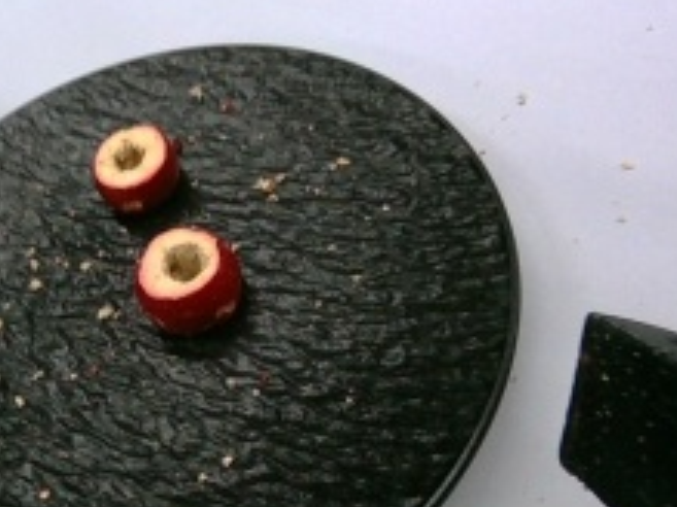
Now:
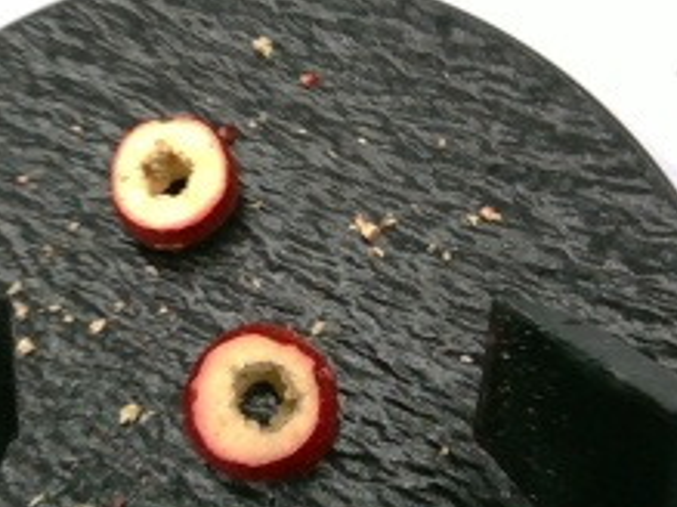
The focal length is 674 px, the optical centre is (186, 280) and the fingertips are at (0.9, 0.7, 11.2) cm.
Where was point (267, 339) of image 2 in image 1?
[186, 230]
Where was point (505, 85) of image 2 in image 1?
[347, 89]
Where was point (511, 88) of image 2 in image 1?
[351, 90]
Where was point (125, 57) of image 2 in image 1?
[108, 110]
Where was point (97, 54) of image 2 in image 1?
[90, 110]
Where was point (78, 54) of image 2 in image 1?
[79, 112]
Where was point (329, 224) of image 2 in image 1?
[241, 188]
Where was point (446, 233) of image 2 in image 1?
[316, 179]
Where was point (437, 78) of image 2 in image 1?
[306, 93]
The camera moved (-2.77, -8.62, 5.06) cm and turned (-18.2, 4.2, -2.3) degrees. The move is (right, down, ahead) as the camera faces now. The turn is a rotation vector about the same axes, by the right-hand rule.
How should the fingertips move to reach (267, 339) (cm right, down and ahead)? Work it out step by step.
In image 1: (186, 230)
Lens distortion: small
Corrected for the turn = (186, 230) rotated by (18.2, -4.2, 2.3) degrees = (141, 0)
Parallax in y = 0 - 339 = -339 px
Pixels from centre = 0 - 280 = -280 px
Depth = (focal length * move down - pixels from centre * move ahead) / parallax = (674 * (-8.62) - (-280) * 5.06) / (-339) = (-5809.88 - (-1416.8)) / (-339) = -4393.08 / (-339) = 13.0 cm
Right of the camera = (x - centre x) * depth / focal length = (267 - 186) * 13.0 / 674 = 1.6 cm
Down from the camera = (y - centre y) * depth / focal length = (339 - 280) * 13.0 / 674 = 1.1 cm
From the fingertips = (right, down, depth) - fingertips = (1.6, 1.1, 13.0) - (0.9, 0.7, 11.2) = (0.7, 0.4, 1.8) cm
Between the fingers? maybe
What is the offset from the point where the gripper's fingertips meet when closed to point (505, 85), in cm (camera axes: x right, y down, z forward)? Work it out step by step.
In image 1: (347, 89)
Lens distortion: small
Corrected for the turn = (347, 89) rotated by (18.2, -4.2, 2.3) degrees = (329, -162)
Parallax in y = -162 - 85 = -247 px
Pixels from centre = -162 - 280 = -442 px
Depth = (focal length * move down - pixels from centre * move ahead) / parallax = (674 * (-8.62) - (-442) * 5.06) / (-247) = (-5809.88 - (-2236.52)) / (-247) = -3573.36 / (-247) = 14.5 cm
Right of the camera = (x - centre x) * depth / focal length = (505 - 186) * 14.5 / 674 = 6.9 cm
Down from the camera = (y - centre y) * depth / focal length = (85 - 280) * 14.5 / 674 = -4.2 cm
From the fingertips = (right, down, depth) - fingertips = (6.9, -4.2, 14.5) - (0.9, 0.7, 11.2) = (6.0, -4.9, 3.3) cm
Between the fingers? no
